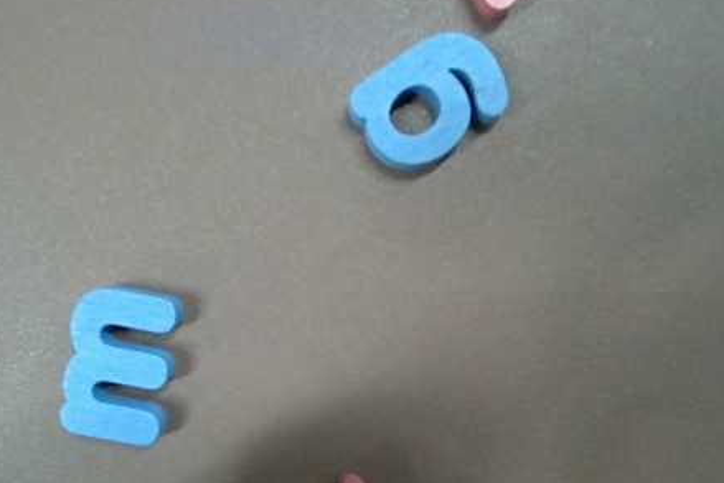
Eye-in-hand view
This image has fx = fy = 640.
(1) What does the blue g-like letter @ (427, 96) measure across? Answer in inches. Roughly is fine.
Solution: 1 in
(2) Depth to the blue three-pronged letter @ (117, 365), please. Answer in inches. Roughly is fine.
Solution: 6 in
